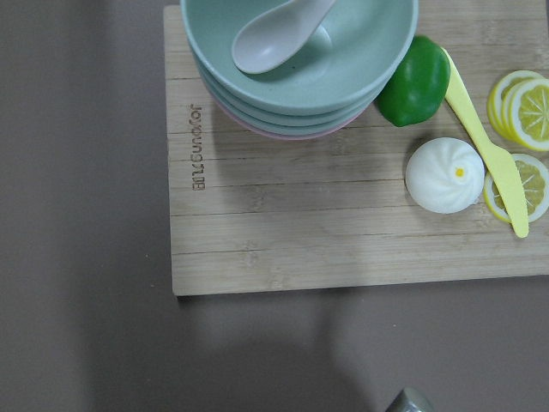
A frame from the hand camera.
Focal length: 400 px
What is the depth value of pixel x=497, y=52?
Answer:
about 33.7 centimeters
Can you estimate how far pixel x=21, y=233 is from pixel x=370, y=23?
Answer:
about 31.6 centimeters
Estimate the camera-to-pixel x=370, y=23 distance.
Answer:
about 26.0 centimeters
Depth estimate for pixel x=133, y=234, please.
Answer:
about 33.2 centimeters
